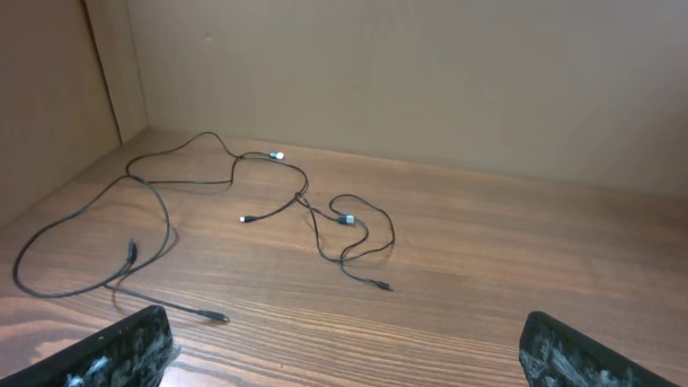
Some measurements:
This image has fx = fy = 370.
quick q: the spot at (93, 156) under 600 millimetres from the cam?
no

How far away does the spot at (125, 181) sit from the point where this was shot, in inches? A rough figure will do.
29

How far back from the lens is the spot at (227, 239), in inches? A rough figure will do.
25

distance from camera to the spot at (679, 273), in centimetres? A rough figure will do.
66

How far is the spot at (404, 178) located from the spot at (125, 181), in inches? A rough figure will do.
23

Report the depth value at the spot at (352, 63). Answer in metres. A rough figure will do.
0.83

